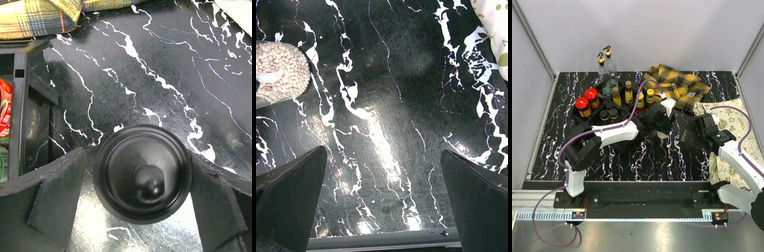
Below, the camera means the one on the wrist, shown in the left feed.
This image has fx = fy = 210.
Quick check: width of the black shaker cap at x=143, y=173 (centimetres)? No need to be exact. 6 cm
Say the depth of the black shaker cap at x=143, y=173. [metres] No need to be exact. 0.11 m
